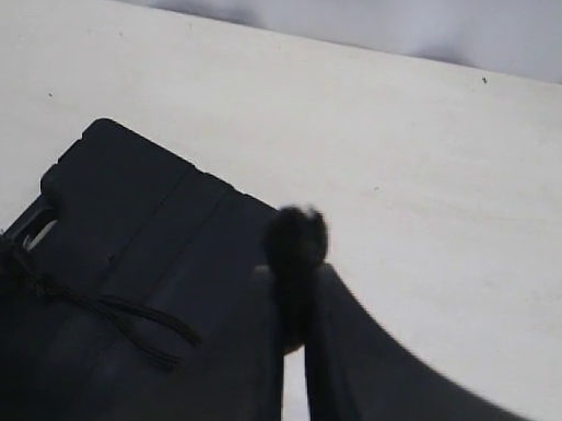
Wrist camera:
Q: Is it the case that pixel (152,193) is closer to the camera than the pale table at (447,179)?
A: yes
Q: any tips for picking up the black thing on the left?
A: try grabbing it by the handle-like opening at its edge, and keep the loose cord from snagging.
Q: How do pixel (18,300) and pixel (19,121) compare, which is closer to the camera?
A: pixel (18,300)
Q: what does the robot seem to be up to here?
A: it seems to be reaching its gripper toward something black on a pale surface, though the exact task isn't clear.
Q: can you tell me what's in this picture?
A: a black, case-like object with a dark cord on it sits on a pale surface, with a blurry dark gripper in the foreground.
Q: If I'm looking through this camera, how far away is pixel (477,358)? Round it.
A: 46 cm
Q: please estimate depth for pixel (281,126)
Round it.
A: 53 cm
